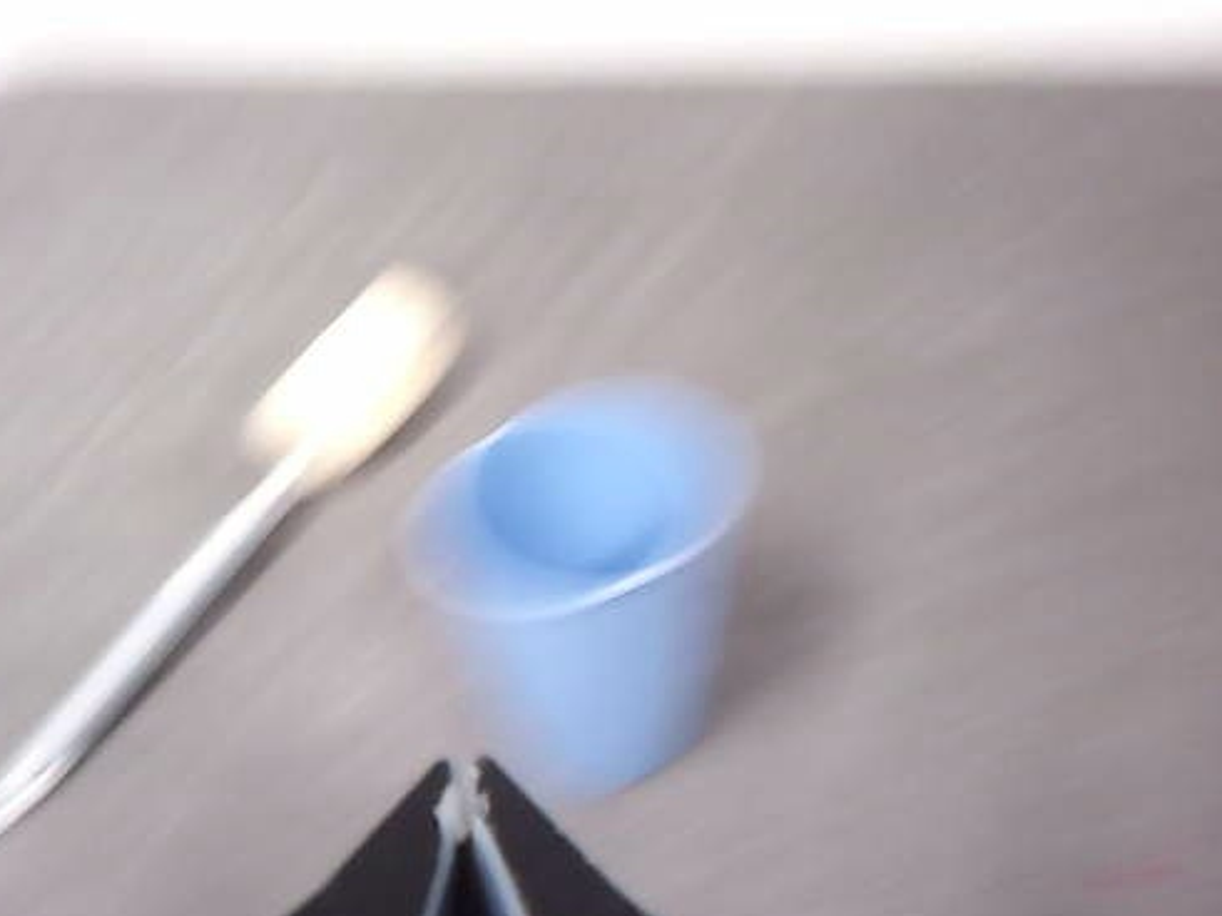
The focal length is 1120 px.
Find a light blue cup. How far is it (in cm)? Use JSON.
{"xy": [571, 543], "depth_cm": 37.4}
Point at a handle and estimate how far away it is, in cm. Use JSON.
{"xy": [43, 760], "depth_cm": 42.5}
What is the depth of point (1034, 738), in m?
0.356
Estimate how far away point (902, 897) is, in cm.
32.9
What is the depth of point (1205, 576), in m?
0.385
